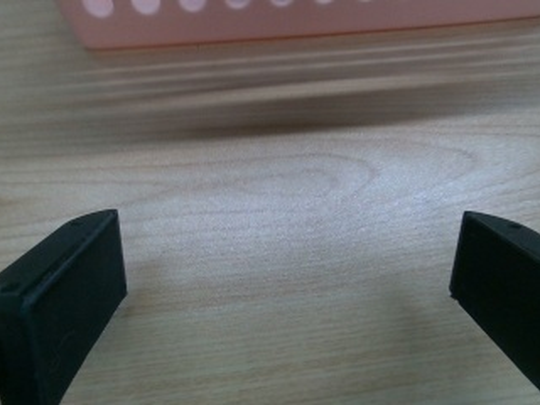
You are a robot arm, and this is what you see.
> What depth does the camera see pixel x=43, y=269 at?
About 6.2 centimetres.
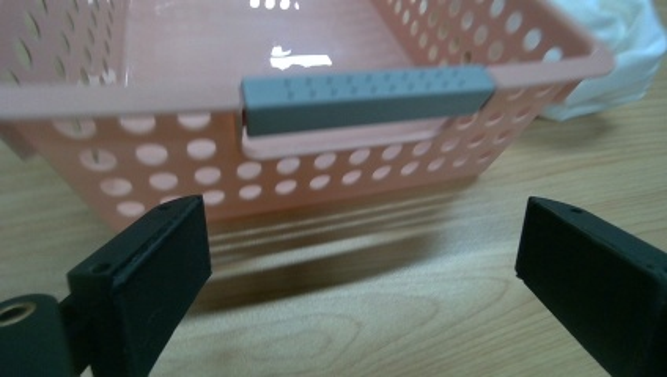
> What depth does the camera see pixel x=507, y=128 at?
About 15.6 centimetres.
